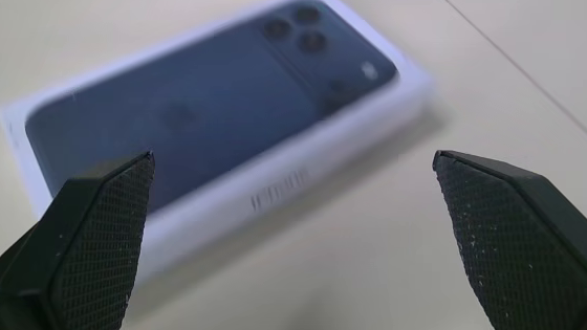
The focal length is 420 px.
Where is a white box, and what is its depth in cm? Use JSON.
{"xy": [267, 181], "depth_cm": 16.6}
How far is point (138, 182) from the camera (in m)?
0.091
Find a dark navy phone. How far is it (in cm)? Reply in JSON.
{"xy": [265, 53], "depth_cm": 20.1}
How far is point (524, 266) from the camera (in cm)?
6.9
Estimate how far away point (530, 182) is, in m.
0.073
